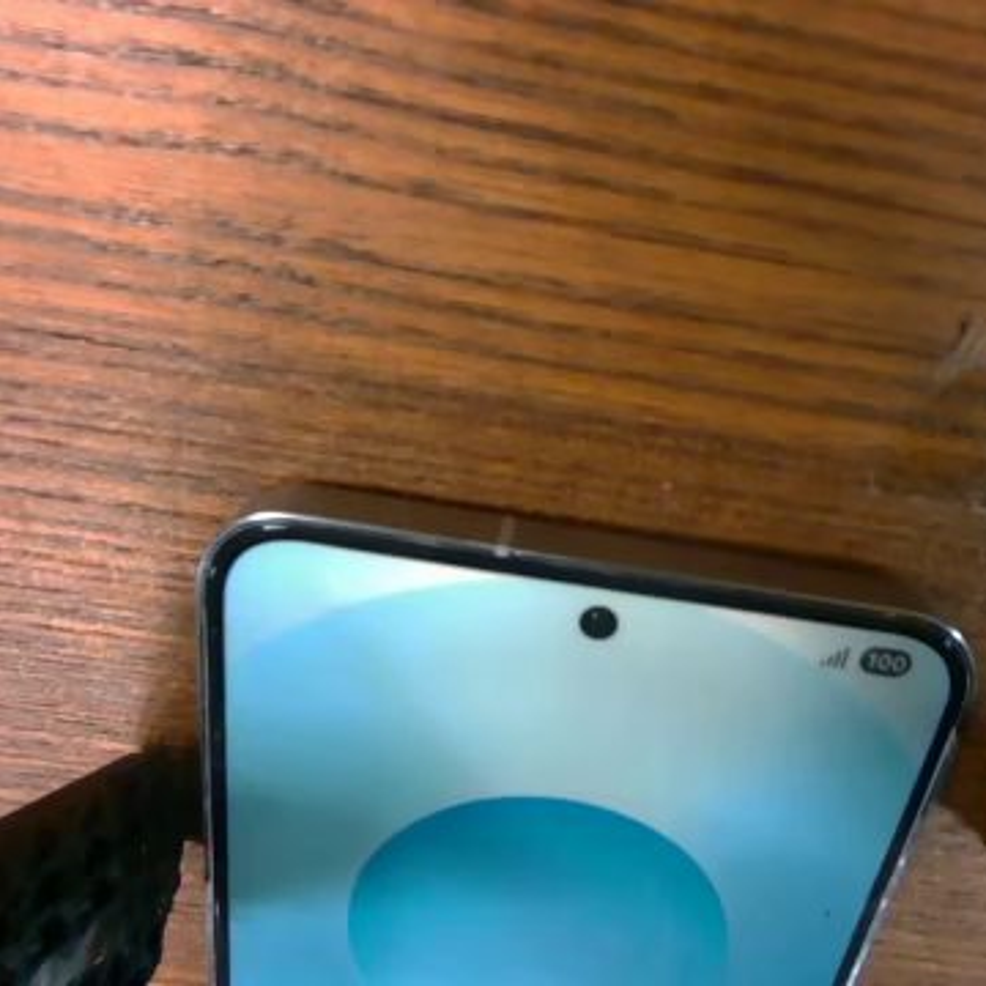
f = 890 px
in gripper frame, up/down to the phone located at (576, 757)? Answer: 11 mm up
